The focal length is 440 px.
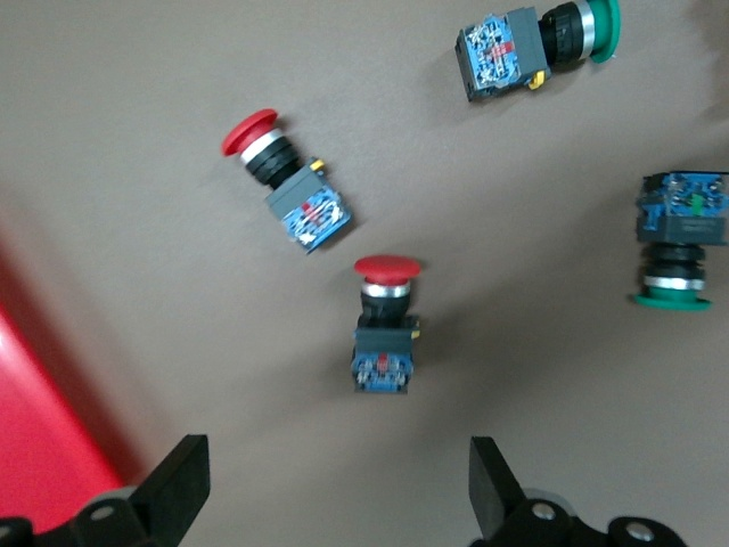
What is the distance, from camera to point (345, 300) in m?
0.280

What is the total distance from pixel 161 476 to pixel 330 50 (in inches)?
9.18

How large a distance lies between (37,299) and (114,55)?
0.160 meters

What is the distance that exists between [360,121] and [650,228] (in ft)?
0.590

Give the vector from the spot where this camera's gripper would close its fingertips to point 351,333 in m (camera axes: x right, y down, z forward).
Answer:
(0.000, -0.027, 0.119)

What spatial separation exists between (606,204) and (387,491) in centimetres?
23.4

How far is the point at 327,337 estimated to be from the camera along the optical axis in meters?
0.284

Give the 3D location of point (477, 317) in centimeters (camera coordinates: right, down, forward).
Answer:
(7.0, 2.5, 28.0)

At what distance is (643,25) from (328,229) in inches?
8.41

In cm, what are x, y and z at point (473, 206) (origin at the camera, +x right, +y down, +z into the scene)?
(6.4, -4.4, 26.9)

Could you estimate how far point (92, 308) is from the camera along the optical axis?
283 millimetres

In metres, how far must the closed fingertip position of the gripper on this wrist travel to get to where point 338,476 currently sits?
0.155

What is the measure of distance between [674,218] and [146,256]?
311 mm

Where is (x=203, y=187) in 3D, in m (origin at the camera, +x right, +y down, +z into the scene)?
(-0.101, -0.056, 0.270)

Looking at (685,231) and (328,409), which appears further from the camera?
(328,409)

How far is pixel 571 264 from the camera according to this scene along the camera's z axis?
0.896 feet

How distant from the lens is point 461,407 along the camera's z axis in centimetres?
29.0

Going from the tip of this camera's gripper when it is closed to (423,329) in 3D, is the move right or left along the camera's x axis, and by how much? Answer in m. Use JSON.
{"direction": "right", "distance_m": 0.045}

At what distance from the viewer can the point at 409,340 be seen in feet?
0.840

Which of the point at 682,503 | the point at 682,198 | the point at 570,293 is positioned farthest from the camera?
the point at 682,503

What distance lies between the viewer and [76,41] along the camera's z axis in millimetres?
256

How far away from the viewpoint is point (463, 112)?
10.22 inches

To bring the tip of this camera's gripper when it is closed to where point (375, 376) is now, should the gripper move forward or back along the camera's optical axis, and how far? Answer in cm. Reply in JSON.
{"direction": "forward", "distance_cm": 9.6}

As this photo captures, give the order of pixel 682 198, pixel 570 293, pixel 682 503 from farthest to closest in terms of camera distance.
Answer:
pixel 682 503
pixel 570 293
pixel 682 198

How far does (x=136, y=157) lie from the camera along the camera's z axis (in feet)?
0.876

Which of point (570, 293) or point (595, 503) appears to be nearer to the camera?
point (570, 293)

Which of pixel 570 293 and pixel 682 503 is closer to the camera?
pixel 570 293
